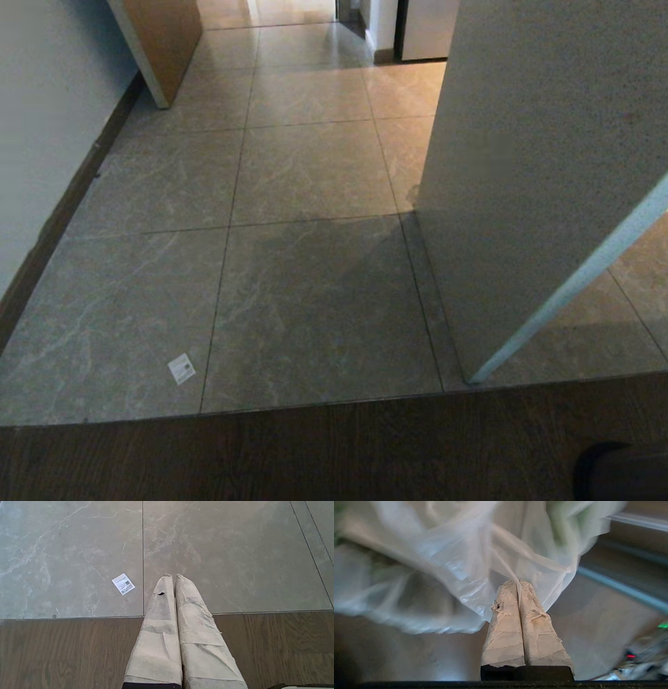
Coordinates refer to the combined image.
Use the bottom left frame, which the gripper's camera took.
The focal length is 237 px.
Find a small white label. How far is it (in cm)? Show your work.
Pixel: (123, 584)
Edges: (117, 576), (129, 592)
Apparent size = √((129 − 117)² + (592 − 576)²) = 20 px
Physical size ≈ 6.9 cm
Depth = focal length × physical size ÷ apparent size = 237 × 6.9 ÷ 20 = 81.8 cm
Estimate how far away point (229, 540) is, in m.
0.884
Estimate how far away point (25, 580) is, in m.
0.809
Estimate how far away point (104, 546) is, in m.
0.874
